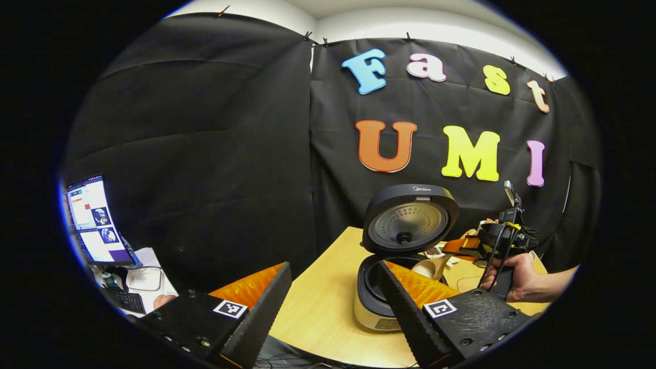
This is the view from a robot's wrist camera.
camera-to-point 207,86 distance:
51.8 cm.
shallower of point 299,322 and point 247,202:
Point 299,322.
point 336,50 z distance from camera:
83.4 cm.
